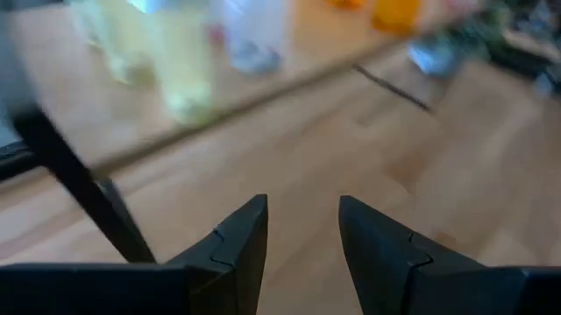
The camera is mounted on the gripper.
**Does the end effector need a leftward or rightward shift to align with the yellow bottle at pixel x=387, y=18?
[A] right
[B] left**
A

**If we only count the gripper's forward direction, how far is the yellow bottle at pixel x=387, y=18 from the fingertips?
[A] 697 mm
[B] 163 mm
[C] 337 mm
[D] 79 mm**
B

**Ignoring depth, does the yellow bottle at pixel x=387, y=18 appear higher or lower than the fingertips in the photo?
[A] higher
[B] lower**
A

